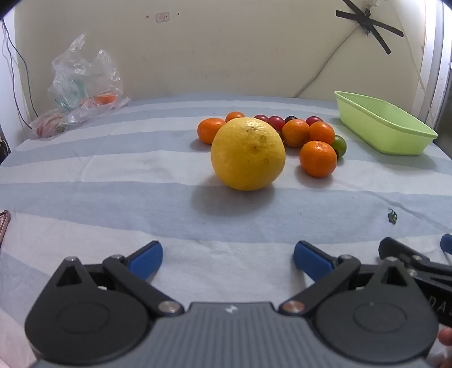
Prompt: If the gripper is at the image centre, which way, left or right, must it move in the image to reach the light green plastic basket located at 388,128?
Response: right

Prompt: If I pad the canvas so the plastic bag located at 85,90 ends up centred, which side needs no padding, left or right?
Response: right

Prompt: After mirroring the image top-to-bottom, is the plastic bag located at 85,90 on the left or right side?
Response: left

